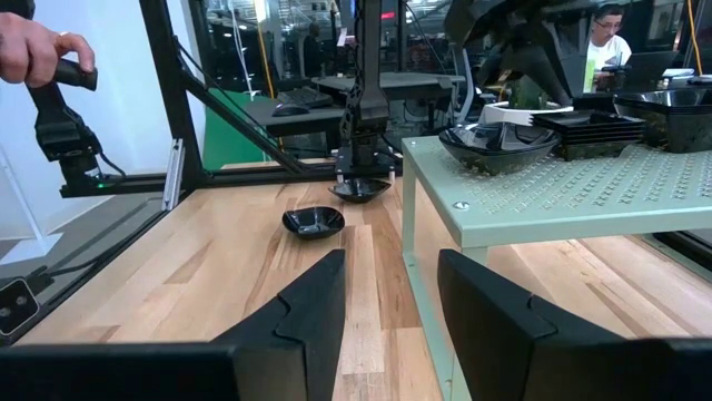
The spot at pixel [267, 20] vs the spot at pixel [464, 131], which is nearer the lens? Answer in a sentence. The spot at pixel [464, 131] is in front.
Going by depth from the camera, is the spot at pixel [445, 297] the nearer one relative to the spot at pixel [236, 26]? yes
Estimate the camera's range to the spot at pixel [142, 89]. Roughly is fine. Answer in a sentence. The depth is 2.9 m.
